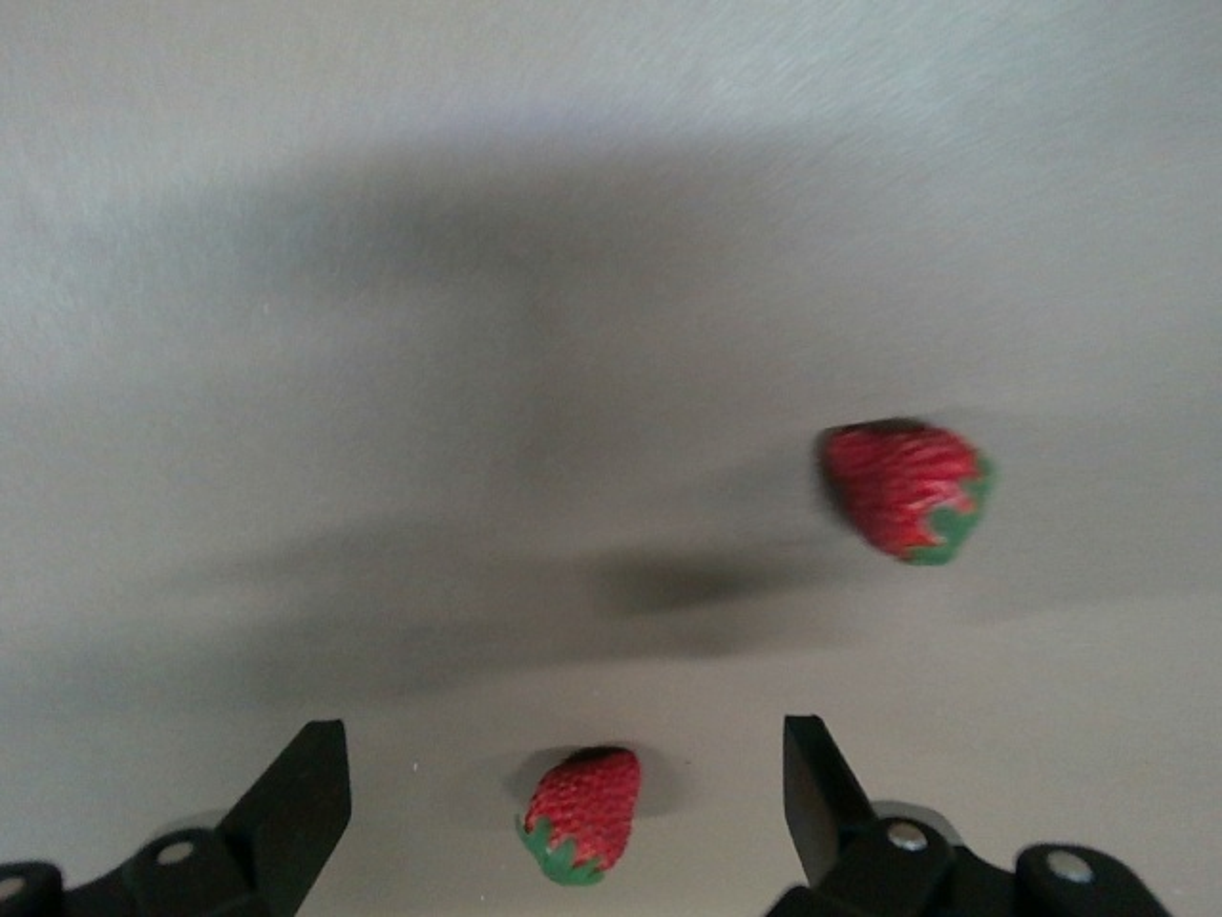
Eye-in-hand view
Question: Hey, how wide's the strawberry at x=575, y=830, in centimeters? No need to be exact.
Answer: 3 cm

